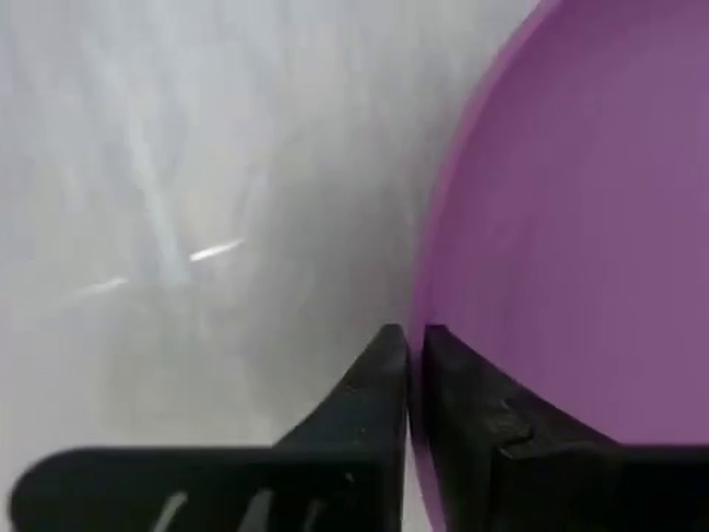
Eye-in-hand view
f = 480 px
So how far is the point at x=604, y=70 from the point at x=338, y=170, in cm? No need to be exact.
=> Around 7 centimeters.
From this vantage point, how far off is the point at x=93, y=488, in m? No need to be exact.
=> Maybe 0.03 meters.
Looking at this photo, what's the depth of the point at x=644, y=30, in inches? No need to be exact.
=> I'd say 4 inches.
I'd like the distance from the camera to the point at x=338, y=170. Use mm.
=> Close to 122 millimeters.
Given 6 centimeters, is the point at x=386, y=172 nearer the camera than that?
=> no
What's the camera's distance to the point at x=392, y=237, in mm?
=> 124 millimeters from the camera.
